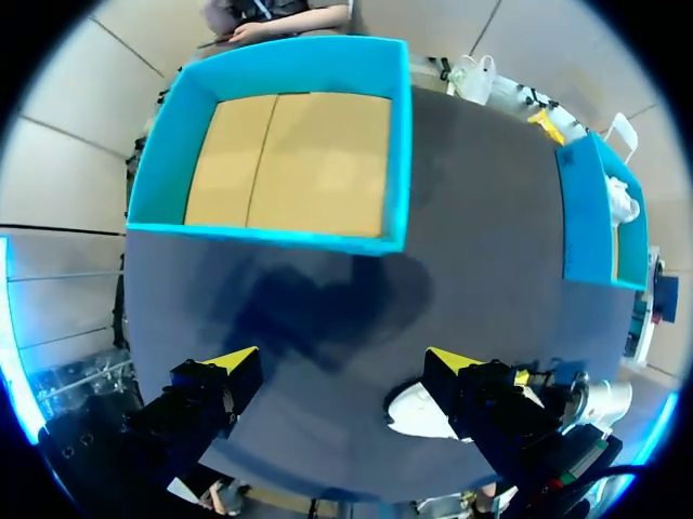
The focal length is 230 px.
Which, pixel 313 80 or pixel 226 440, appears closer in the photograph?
pixel 313 80

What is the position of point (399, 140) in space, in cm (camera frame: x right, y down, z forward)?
(6.0, -13.6, 21.9)

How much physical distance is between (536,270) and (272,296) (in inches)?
18.93

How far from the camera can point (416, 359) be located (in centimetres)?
33.8

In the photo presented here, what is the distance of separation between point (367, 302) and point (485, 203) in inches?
10.24

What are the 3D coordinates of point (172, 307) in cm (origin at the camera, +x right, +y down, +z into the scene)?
(-34.4, 8.6, 36.0)

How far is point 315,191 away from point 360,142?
110mm

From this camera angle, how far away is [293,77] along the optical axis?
0.943ft

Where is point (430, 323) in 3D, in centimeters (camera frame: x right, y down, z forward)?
(13.6, 9.3, 33.6)

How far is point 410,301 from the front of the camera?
1.105 feet

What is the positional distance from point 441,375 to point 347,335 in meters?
0.267

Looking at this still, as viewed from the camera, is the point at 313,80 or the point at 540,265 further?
the point at 540,265

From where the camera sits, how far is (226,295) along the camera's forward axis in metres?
0.352

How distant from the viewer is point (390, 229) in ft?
0.803

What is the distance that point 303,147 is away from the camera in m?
0.334

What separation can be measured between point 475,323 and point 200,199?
0.529 metres

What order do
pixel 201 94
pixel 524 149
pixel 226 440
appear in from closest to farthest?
1. pixel 201 94
2. pixel 524 149
3. pixel 226 440

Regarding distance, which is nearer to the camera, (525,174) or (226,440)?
(525,174)

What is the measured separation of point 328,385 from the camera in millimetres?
346

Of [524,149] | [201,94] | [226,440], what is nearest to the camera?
[201,94]

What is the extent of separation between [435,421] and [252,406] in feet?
1.080

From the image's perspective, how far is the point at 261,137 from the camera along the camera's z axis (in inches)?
13.29

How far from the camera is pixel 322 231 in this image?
337mm
